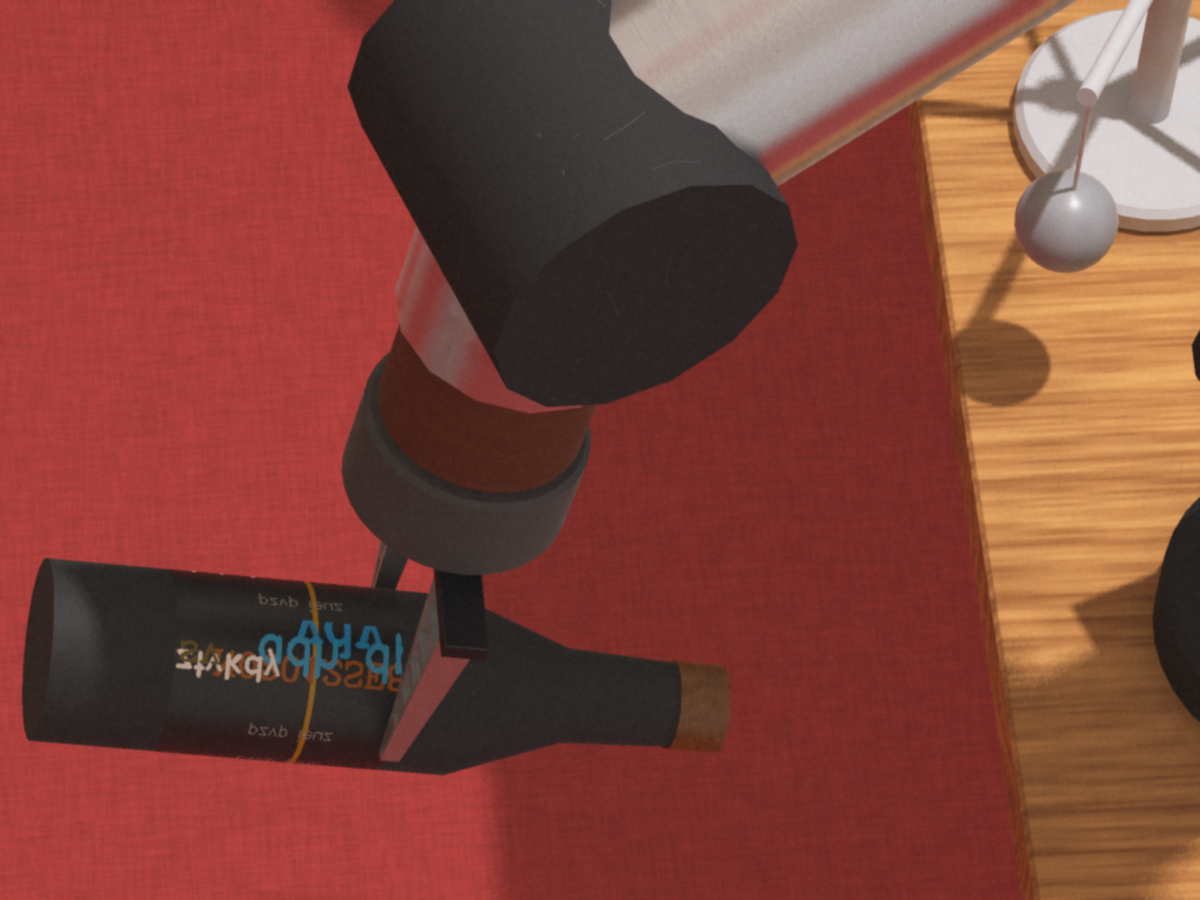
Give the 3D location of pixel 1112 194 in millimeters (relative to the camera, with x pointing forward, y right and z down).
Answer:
(2198, 206, -103)

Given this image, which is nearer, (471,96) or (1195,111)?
(471,96)

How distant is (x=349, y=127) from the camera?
3142 millimetres

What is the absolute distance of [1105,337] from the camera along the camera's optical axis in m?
2.17

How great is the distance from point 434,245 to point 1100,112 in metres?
0.67

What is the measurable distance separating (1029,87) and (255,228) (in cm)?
94.7

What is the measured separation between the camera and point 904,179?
123.50 inches

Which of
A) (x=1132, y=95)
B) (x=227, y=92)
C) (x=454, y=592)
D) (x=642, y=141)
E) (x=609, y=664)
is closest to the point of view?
(x=642, y=141)

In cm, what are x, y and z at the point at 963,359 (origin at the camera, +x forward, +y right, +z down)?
(216.6, 14.4, -3.6)

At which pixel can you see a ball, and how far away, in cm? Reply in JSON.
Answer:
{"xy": [1066, 221], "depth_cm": 207.4}

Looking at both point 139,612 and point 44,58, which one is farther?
point 44,58

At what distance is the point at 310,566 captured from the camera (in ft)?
9.75

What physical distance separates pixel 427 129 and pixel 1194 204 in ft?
2.19

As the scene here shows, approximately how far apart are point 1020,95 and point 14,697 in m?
0.89

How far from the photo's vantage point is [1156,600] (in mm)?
2085

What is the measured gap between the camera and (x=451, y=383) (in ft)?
5.41

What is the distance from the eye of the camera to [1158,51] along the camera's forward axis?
2.18 metres

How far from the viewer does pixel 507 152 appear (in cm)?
157.4
